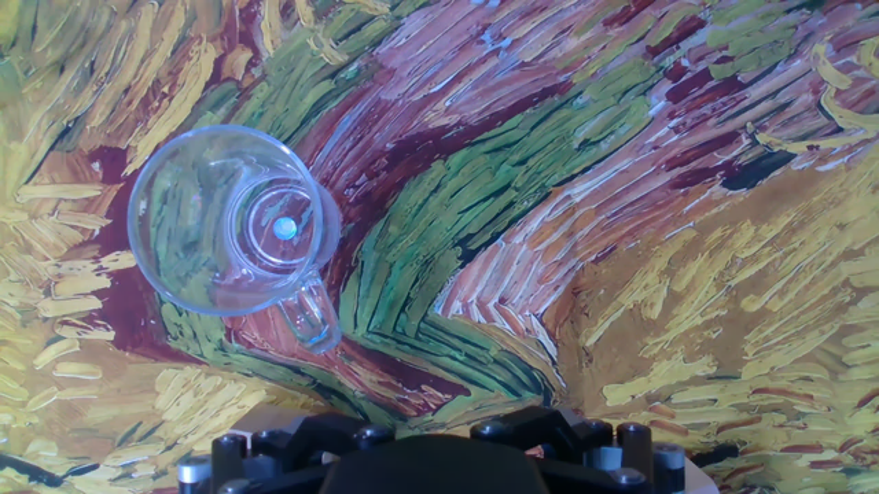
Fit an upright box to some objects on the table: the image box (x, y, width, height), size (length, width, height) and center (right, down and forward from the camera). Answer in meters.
- clear glass mug: [128, 125, 214, 228], [0.155, 0.122, 0.027], [-0.126, -0.012, 0.403] m

